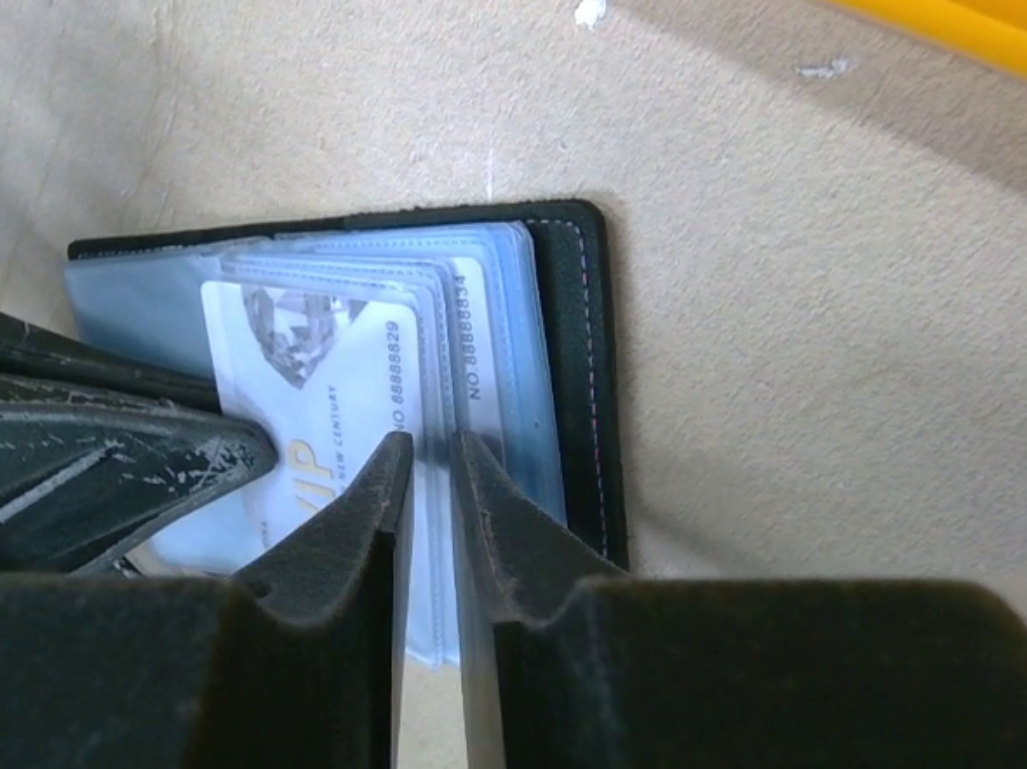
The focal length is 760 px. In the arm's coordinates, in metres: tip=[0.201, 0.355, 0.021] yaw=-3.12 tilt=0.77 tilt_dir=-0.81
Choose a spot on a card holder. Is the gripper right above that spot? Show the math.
Card holder: pixel (563, 221)
Spot straight below the gripper: (442, 439)
Gap right in the picture: about 0.020 m
Gap up in the picture: about 0.045 m
Picture right, in the arm's axes = (cos(yaw), sin(yaw)) = (cos(-3.12), sin(-3.12)) = (-1.000, -0.022)
Picture up, in the arm's axes = (-sin(yaw), cos(yaw)) = (0.022, -1.000)
Move = gap right * picture right + gap up * picture up = 0.020 * (-1.000, -0.022) + 0.045 * (0.022, -1.000) = (-0.019, -0.045) m
Target = tip + move = (0.201, 0.355) + (-0.019, -0.045) = (0.182, 0.310) m
Distance to move = sqrt((-0.019)^2 + (-0.045)^2) = 0.049 m
Lined up (within 0.02 m)? 0.049 >= 0.02, so no
